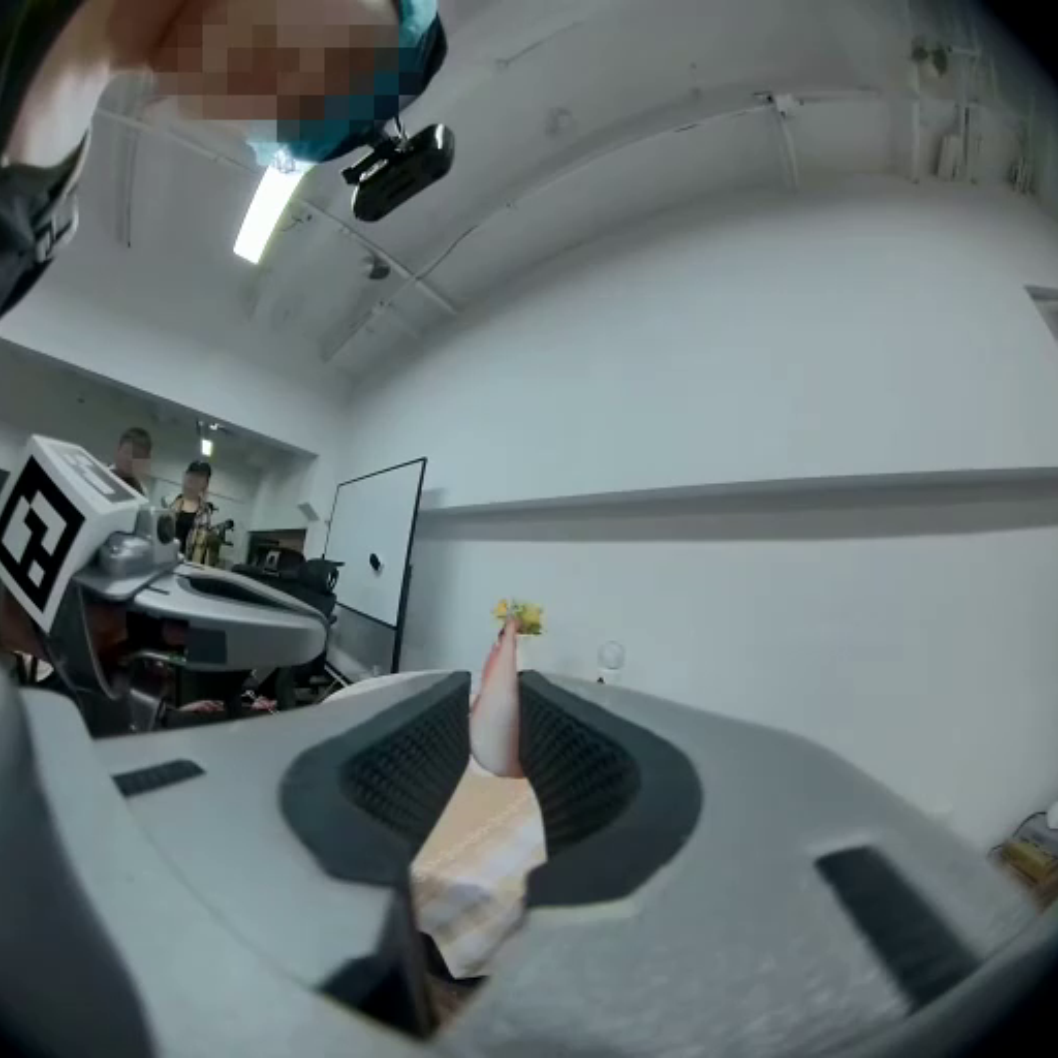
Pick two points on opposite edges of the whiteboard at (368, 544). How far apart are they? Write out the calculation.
Actual size ≈ 90.2 cm
Edge pixels: (357, 610), (381, 471)
Apparent size = √((381 − 357)² + (610 − 471)²) = 141 px
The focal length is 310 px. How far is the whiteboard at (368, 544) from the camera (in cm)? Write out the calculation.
Distance from the camera = focal length × actual size / apparent size = 310 × 90.2 / 141 = 198.3 cm
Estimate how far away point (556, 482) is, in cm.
130.3
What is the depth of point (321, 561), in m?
1.471
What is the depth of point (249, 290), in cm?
232.9
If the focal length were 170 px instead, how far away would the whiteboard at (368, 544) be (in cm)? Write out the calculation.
Distance from the camera = focal length × actual size / apparent size = 170 × 90.2 / 141 = 108.8 cm
